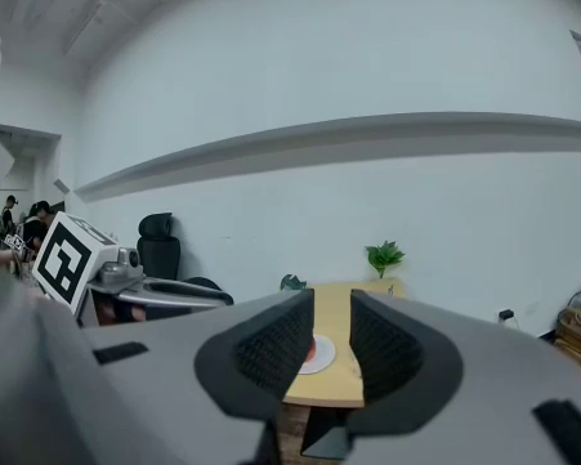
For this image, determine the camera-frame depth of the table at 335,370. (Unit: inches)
Looks like 18.7 inches.
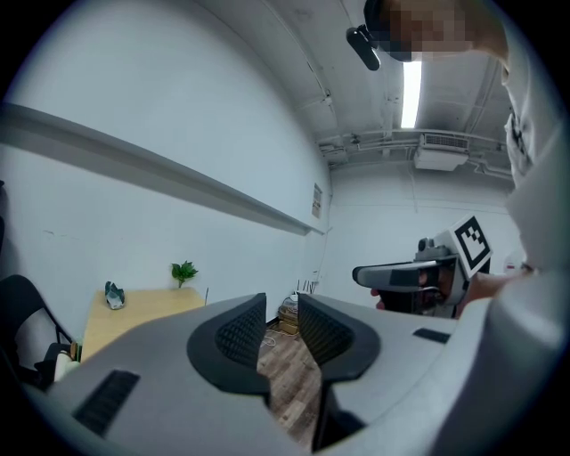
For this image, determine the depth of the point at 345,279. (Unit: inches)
Looks like 101.1 inches.
